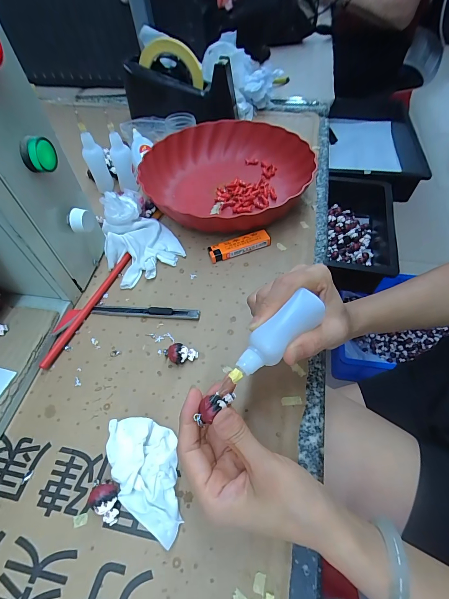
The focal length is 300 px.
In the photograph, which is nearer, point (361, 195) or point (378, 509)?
point (378, 509)

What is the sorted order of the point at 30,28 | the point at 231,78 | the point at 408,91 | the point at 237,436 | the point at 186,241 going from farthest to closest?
1. the point at 408,91
2. the point at 30,28
3. the point at 231,78
4. the point at 186,241
5. the point at 237,436

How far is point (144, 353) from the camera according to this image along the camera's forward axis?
0.319 meters

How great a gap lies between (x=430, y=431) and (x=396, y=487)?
0.295ft

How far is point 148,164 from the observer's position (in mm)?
478

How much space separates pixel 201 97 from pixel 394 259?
1.571 feet

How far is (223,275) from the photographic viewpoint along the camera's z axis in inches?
14.73

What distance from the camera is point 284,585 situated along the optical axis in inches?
7.81

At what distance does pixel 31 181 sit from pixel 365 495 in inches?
17.20

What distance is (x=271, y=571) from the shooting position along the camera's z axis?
202mm

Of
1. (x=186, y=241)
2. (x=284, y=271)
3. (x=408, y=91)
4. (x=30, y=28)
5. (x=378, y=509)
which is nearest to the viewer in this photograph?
(x=378, y=509)

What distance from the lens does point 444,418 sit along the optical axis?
1.131ft

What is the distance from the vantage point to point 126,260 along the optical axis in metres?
0.396

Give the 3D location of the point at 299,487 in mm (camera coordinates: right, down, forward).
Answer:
(48, 119, 182)

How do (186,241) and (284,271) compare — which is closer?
(284,271)

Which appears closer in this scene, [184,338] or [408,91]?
[184,338]

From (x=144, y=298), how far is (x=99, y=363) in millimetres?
89

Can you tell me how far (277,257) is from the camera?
0.389m

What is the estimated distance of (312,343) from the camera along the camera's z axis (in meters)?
0.221

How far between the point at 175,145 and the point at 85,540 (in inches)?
20.17

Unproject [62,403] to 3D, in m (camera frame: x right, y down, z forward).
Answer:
(-0.155, 0.101, 0.290)

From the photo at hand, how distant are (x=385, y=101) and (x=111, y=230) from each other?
138.7cm

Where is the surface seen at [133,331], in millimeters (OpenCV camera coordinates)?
(-99, 36, 336)
